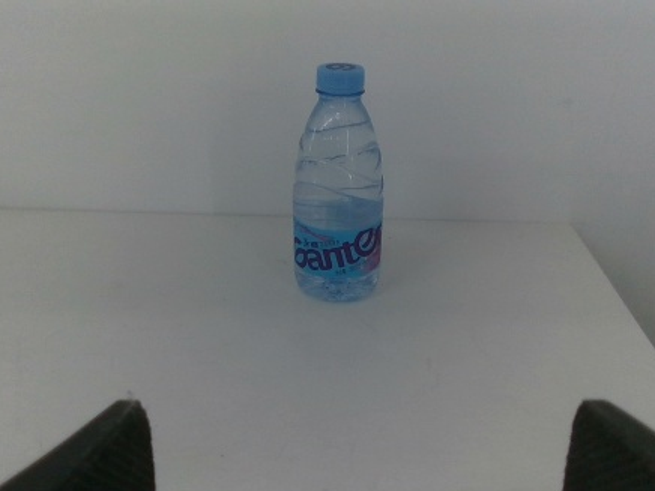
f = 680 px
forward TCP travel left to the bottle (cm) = 36.6
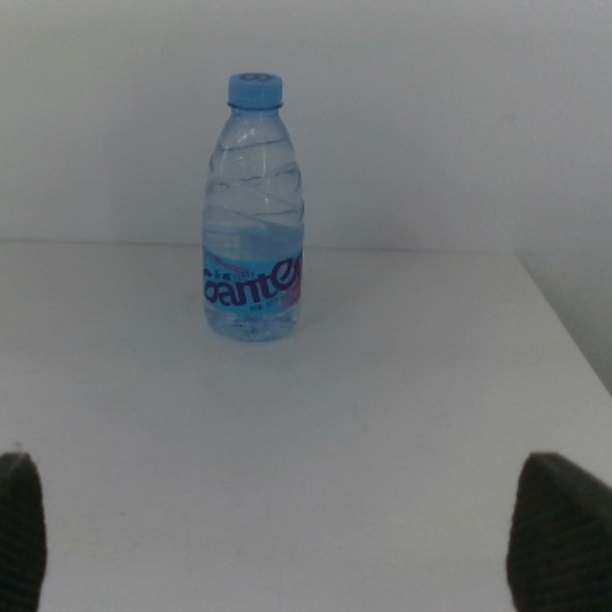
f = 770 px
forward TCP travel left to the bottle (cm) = 36.7
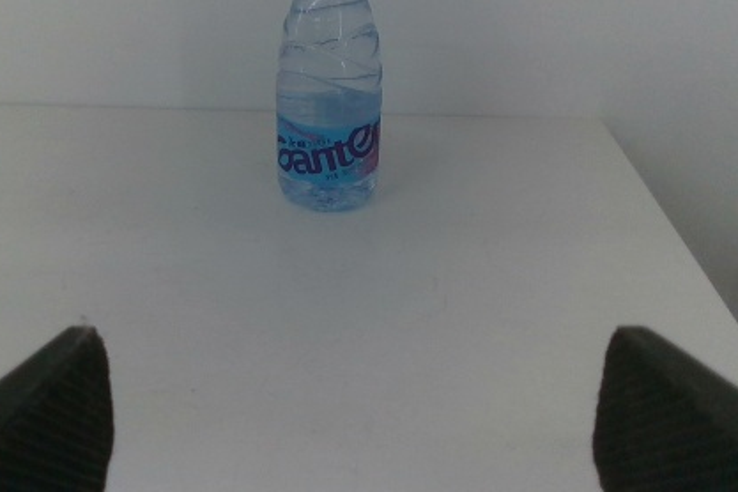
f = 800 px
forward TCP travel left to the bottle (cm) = 36.7
